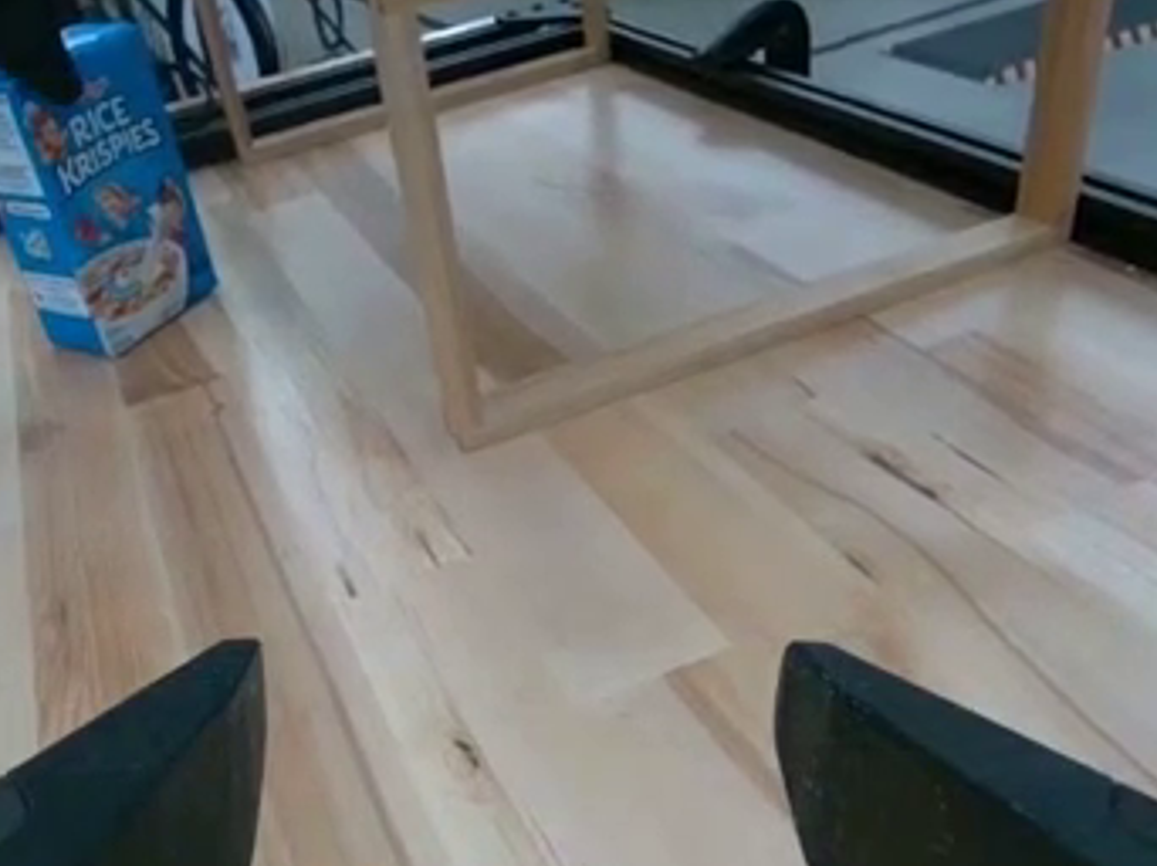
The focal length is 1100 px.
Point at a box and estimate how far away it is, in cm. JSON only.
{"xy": [79, 160], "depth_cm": 45.0}
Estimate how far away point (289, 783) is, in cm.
27.0
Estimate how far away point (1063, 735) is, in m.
0.24
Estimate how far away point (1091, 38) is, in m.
0.38
